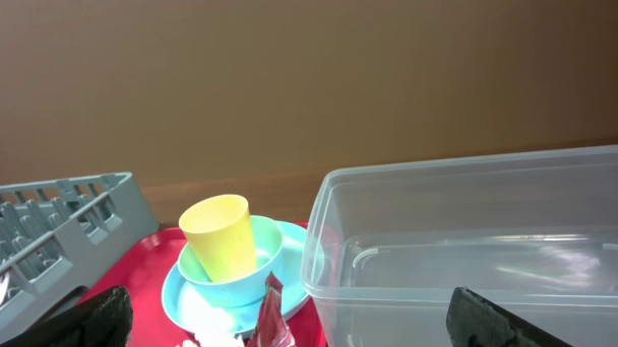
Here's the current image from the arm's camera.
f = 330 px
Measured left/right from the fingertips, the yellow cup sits 2.8 inches left.
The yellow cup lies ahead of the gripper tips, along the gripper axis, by 7.8 inches.
